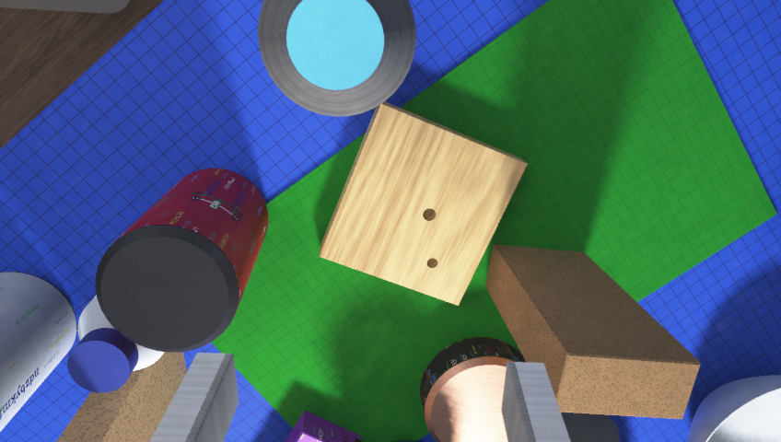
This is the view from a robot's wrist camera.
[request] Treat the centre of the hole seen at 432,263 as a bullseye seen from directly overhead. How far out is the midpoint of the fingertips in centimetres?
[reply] 7.3 centimetres
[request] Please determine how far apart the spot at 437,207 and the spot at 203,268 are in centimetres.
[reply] 16.2 centimetres
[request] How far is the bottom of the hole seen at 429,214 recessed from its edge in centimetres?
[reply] 0.8 centimetres
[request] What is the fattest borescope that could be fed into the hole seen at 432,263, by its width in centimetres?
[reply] 0.7 centimetres
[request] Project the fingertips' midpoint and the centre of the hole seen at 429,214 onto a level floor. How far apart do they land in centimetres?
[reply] 5.1 centimetres
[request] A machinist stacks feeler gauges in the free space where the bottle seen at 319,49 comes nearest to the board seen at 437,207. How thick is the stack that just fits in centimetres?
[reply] 1.5 centimetres
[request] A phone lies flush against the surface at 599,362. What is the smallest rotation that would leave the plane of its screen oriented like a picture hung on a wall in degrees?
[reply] 89°
